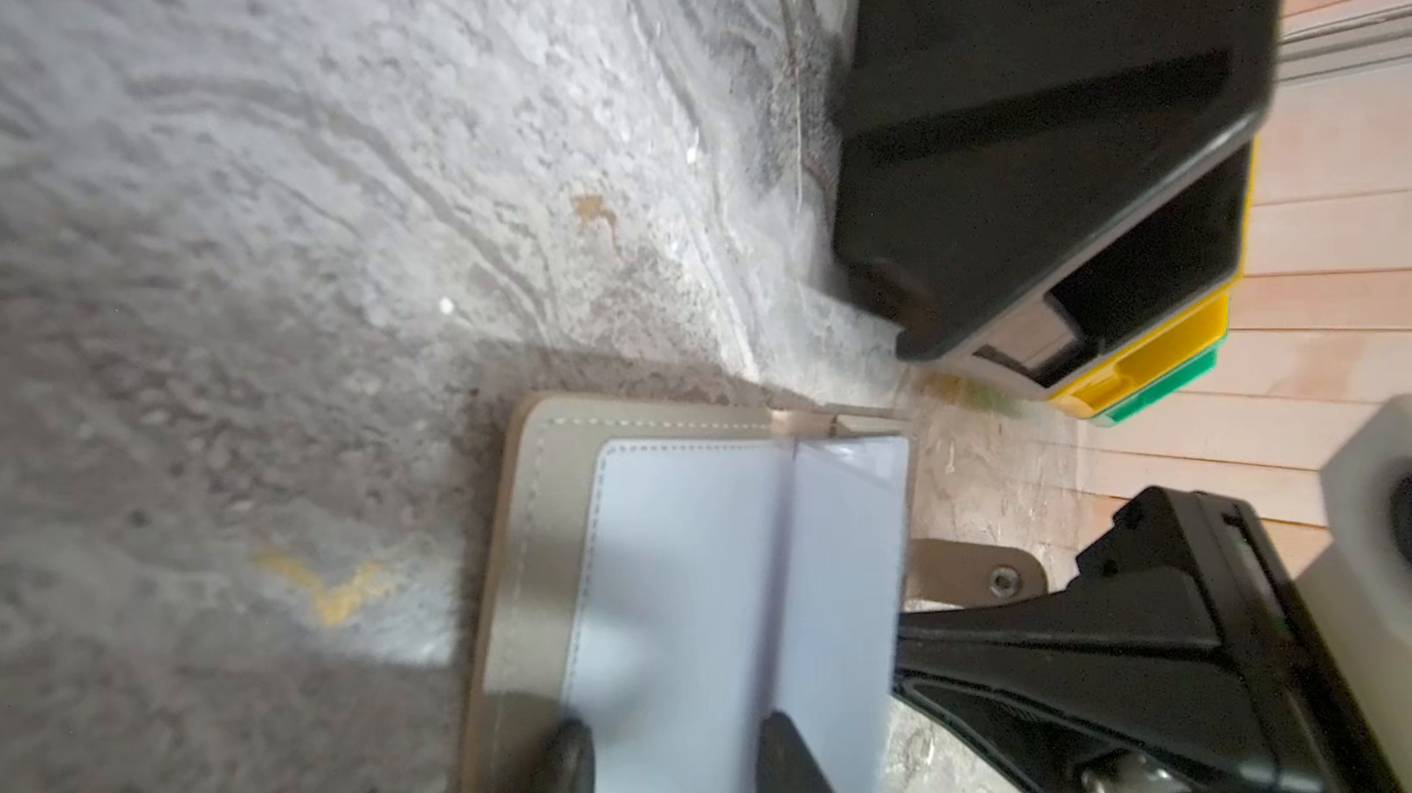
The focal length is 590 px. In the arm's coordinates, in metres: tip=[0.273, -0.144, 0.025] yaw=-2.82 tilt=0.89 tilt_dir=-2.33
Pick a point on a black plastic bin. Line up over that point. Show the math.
Black plastic bin: pixel (1032, 103)
Spot straight below the gripper: (627, 731)
Gap right in the picture ≈ 0.073 m
Gap up in the picture ≈ 0.106 m
Picture right, in the arm's axes = (cos(yaw), sin(yaw)) = (cos(-2.82), sin(-2.82)) = (-0.949, -0.316)
Picture up, in the arm's axes = (-sin(yaw), cos(yaw)) = (0.316, -0.949)
Move = gap right × picture right + gap up × picture up = 0.073 × (-0.949, -0.316) + 0.106 × (0.316, -0.949) = (-0.036, -0.124) m
New position = tip + move = (0.273, -0.144) + (-0.036, -0.124) = (0.237, -0.268) m
Distance to move = √((-0.036)² + (-0.124)²) = 0.129 m
Lined up before the move (within 0.02 m)? 0.129 ≥ 0.02, so no
